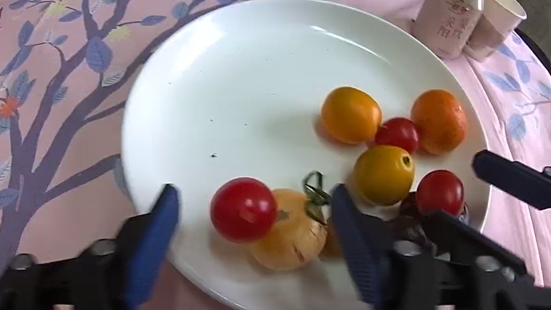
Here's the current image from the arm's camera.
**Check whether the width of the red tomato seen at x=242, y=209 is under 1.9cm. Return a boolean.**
False

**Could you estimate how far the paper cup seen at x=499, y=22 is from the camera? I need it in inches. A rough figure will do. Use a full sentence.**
Seen from the camera, the paper cup seen at x=499, y=22 lies at a depth of 9in.

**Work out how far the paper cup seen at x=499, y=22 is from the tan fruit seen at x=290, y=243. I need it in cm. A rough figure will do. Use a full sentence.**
The straight-line distance between the paper cup seen at x=499, y=22 and the tan fruit seen at x=290, y=243 is 31cm.

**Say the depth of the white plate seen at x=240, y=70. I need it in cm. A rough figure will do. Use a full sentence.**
In camera coordinates, the white plate seen at x=240, y=70 has a depth of 23cm.

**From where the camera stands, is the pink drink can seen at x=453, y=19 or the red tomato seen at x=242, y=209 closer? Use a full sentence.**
Of the pink drink can seen at x=453, y=19 and the red tomato seen at x=242, y=209, the shallower in depth is the red tomato.

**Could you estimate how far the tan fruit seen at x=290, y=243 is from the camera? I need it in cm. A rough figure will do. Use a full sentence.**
The estimated depth of the tan fruit seen at x=290, y=243 from the camera is 13cm.

